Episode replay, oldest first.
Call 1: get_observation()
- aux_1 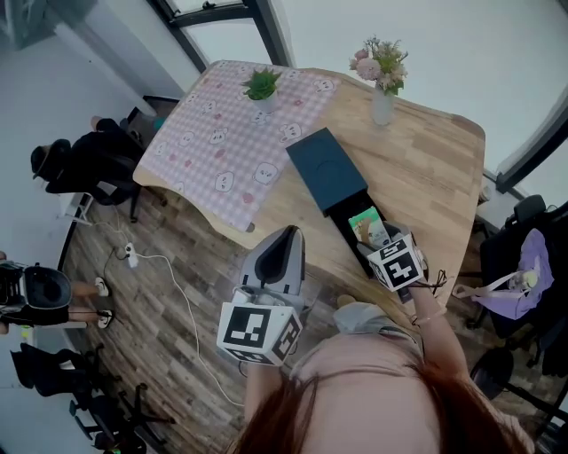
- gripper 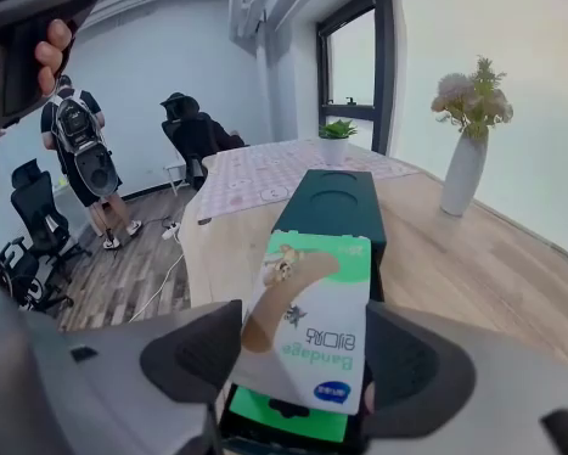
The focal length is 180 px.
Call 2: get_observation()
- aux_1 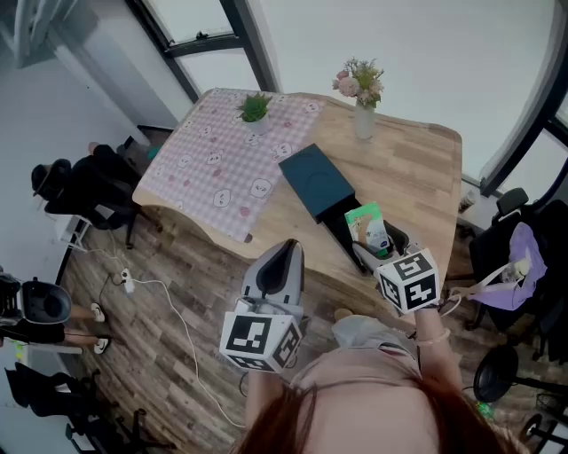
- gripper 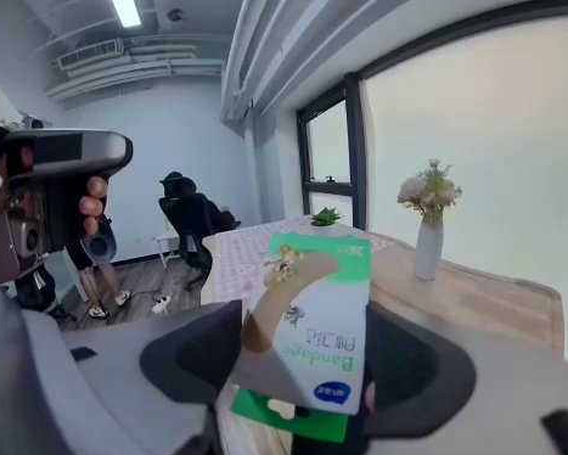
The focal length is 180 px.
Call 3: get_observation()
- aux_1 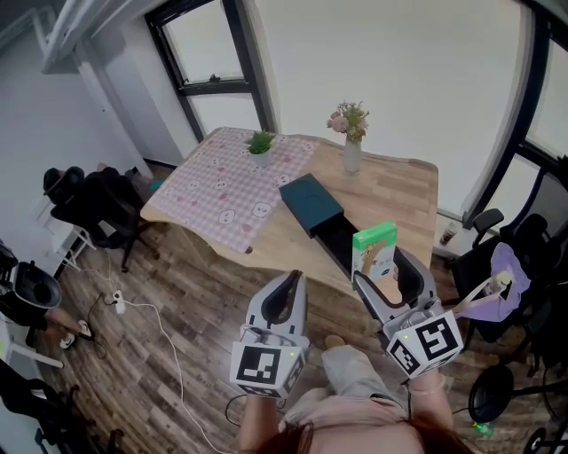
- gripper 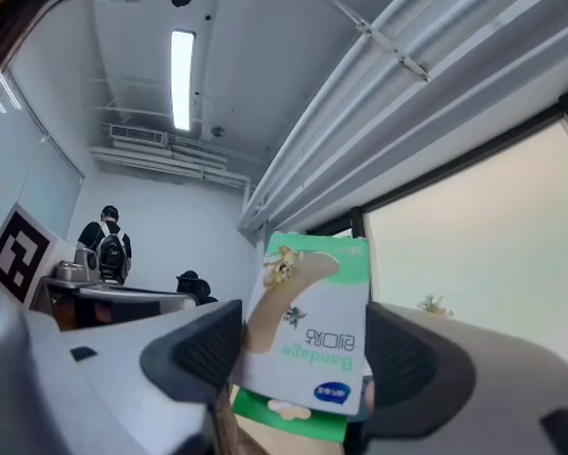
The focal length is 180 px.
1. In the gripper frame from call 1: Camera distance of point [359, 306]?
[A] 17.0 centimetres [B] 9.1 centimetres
B
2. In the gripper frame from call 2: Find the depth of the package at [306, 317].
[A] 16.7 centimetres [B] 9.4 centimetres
B
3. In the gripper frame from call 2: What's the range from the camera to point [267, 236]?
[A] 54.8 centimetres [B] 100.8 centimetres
B
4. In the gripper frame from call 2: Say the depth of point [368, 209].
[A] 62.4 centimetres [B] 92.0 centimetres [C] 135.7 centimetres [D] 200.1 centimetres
C
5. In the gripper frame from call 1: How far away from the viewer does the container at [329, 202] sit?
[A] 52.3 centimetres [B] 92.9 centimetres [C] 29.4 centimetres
C
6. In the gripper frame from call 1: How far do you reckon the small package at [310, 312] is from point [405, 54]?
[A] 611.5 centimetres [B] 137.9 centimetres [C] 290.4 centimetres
B
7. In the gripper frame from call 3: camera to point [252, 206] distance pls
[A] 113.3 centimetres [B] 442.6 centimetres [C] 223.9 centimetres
C
